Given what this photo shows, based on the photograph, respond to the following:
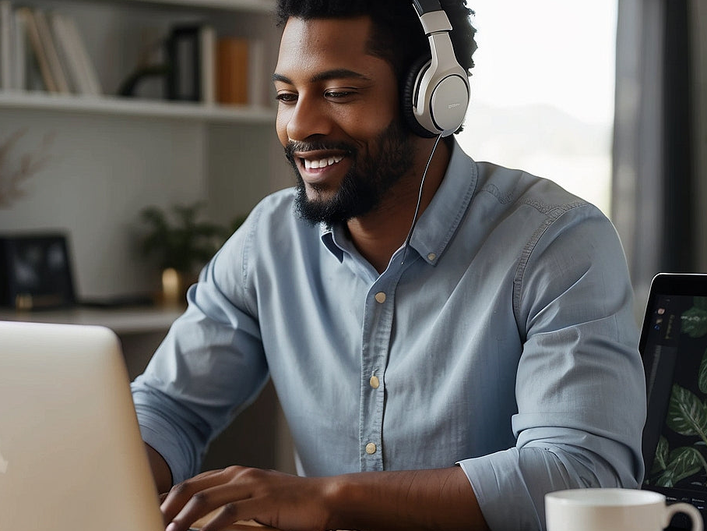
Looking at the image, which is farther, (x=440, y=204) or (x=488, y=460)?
(x=440, y=204)

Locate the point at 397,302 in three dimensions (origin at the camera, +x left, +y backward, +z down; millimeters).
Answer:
(-57, -1580, 47)

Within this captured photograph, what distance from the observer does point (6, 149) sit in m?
3.58

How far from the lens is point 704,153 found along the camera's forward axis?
5.68 meters

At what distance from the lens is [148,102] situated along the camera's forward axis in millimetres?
3639

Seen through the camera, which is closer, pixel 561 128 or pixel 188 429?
pixel 188 429

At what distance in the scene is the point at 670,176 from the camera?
17.5 feet

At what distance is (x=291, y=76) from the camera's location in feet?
5.21

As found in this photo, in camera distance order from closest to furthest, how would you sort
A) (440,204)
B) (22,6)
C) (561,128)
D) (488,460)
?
1. (488,460)
2. (440,204)
3. (22,6)
4. (561,128)

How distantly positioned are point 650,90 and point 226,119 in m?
2.17

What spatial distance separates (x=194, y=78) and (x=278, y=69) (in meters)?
2.21

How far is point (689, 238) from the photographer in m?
5.46

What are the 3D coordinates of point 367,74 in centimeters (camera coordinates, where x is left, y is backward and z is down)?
(-2, -157, -25)

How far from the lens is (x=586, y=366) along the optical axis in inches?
53.2

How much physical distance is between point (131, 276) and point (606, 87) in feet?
7.96

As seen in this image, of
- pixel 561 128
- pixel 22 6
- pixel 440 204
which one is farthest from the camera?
pixel 561 128

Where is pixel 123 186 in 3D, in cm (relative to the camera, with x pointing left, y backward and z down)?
(74, -391, -25)

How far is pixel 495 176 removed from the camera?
1650 mm

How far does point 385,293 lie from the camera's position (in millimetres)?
1585

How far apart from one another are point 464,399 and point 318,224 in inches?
13.5

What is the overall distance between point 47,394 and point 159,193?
10.0 feet

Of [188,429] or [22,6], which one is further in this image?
[22,6]

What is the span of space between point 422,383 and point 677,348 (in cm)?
34
